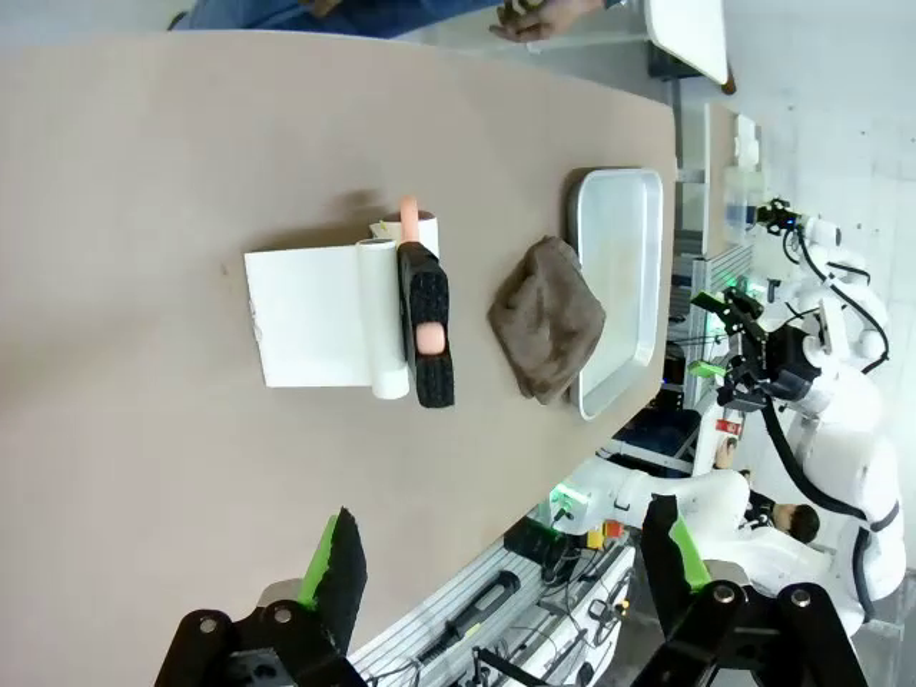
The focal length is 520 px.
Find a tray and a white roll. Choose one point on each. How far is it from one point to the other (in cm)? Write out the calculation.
Tray: pixel (616, 203), depth: about 74.3 cm
White roll: pixel (377, 254), depth: about 31.8 cm
Gap in the image plane: about 33.2 cm
Depth gap = 74.3 - 31.8 = 42.5 cm
Total distance = sqrt(gap in the image plane^2 + depth gap^2) = sqrt(33.2^2 + 42.5^2) = 53.9 cm
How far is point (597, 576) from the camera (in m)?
1.200
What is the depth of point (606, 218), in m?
0.729
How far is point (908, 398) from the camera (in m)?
2.505
